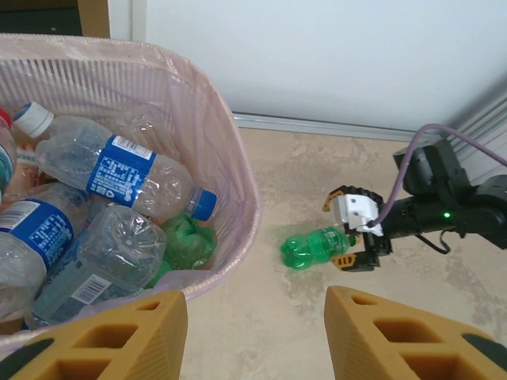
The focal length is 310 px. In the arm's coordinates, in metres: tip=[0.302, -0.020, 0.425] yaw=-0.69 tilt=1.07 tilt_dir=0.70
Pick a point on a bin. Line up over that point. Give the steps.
Bin: pixel (230, 157)
Where the gripper would land: (159, 371)
Gap right in the image ≈ 0.019 m
Gap up in the image ≈ 0.159 m
Image right, in the arm's axes = (cos(yaw), sin(yaw)) = (cos(-0.69), sin(-0.69)) = (0.771, -0.637)
Image up, in the arm's axes = (-sin(yaw), cos(yaw)) = (0.637, 0.771)
Move = gap right × image right + gap up × image up = 0.019 × (0.771, -0.637) + 0.159 × (0.637, 0.771) = (0.116, 0.110) m
New position = tip + move = (0.302, -0.020) + (0.116, 0.110) = (0.418, 0.090) m
Length of the move = √(0.116² + 0.110²) = 0.160 m
Lined up before the move (within 0.02 m)? 0.160 ≥ 0.02, so no
